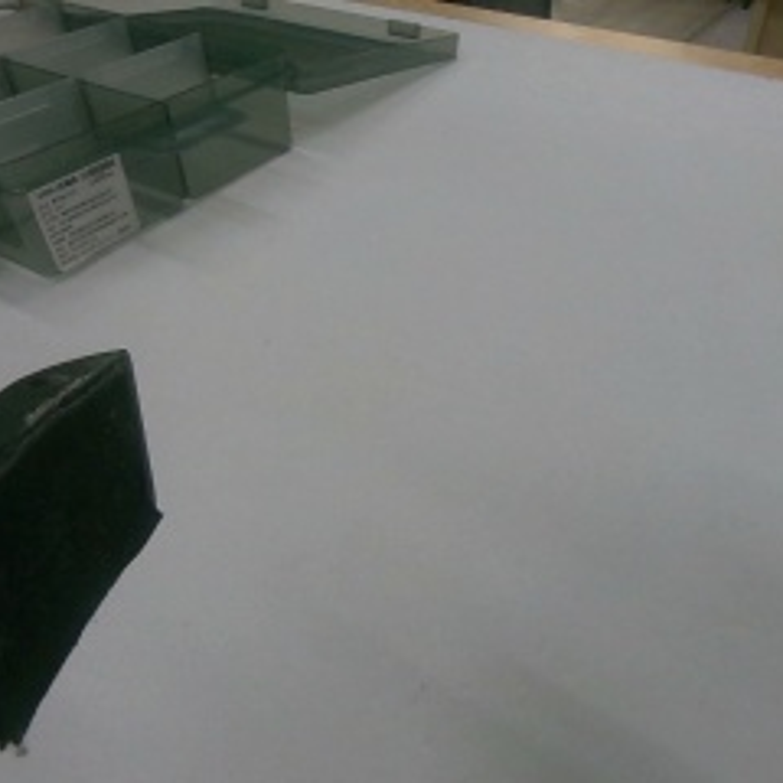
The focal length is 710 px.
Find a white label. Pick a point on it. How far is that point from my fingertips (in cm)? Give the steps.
Where the fingertips would meet: at (505, 432), depth ≈ 11.2 cm
White label: at (83, 203), depth ≈ 23.3 cm
Ahead = object depth − fingertip depth = 23.3 − 11.2 = 12.1 cm
Right of the fingertips ≈ -13.0 cm
Down from the fingertips ≈ -6.8 cm
Straight-line distance = √(ahead² + right² + down²) = √(12.1² + (-13.0)² + (-6.8)²) = 19.0 cm
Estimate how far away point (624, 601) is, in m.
0.151
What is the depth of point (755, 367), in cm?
20.6
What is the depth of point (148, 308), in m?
0.231
